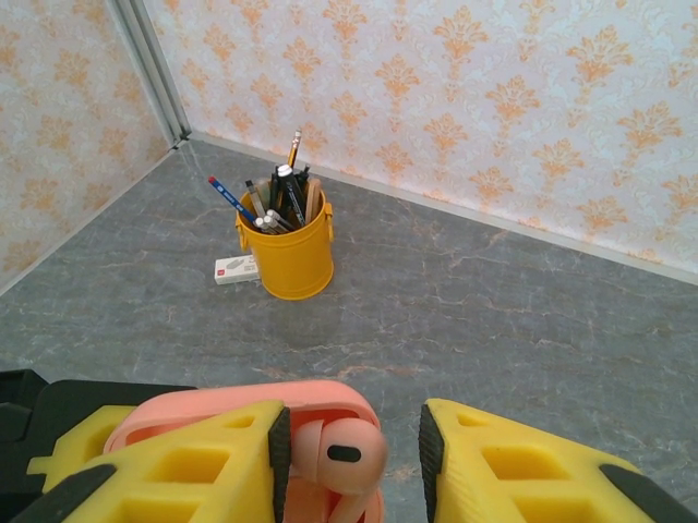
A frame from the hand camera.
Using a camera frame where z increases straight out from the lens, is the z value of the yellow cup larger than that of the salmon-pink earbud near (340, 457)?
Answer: yes
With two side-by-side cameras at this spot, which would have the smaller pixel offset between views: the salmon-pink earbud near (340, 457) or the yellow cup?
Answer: the yellow cup
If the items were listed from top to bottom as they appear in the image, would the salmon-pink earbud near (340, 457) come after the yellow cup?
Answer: yes
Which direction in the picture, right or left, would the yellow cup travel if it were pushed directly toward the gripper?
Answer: right
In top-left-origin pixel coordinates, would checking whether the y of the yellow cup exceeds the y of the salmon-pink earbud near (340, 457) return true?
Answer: no
